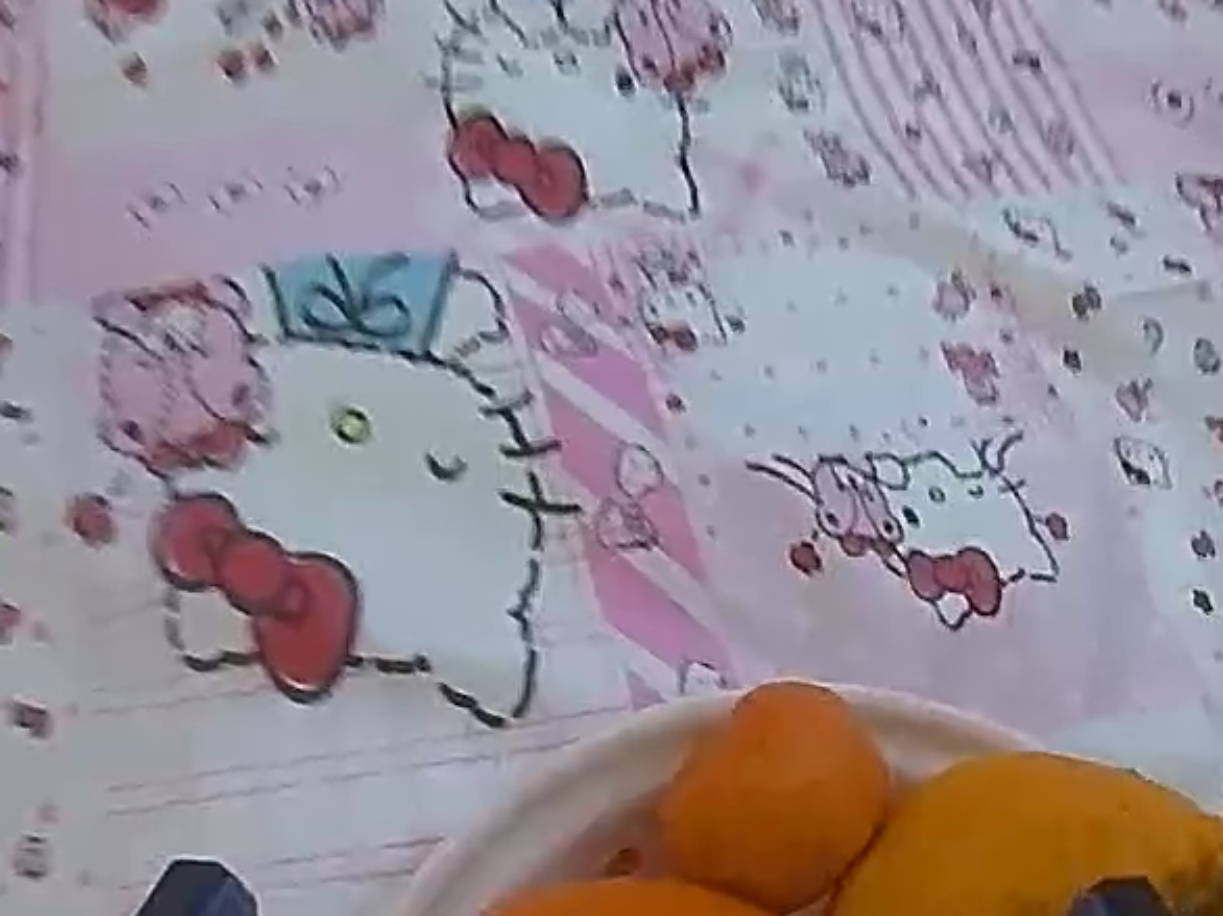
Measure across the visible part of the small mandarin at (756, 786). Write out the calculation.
Physical size ≈ 3.9 cm
Edges: (687, 748), (867, 849)
Size in the image = √((867 − 687)² + (849 − 748)²) = 206 px
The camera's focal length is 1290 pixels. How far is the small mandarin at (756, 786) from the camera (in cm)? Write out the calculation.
Depth = focal length × physical size ÷ size in the image = 1290 × 3.9 ÷ 206 = 24.4 cm
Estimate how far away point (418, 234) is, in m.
0.343
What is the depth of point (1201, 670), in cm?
30.8
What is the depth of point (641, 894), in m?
0.211
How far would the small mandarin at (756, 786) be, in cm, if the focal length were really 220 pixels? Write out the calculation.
Depth = focal length × physical size ÷ size in the image = 220 × 3.9 ÷ 206 = 4.2 cm
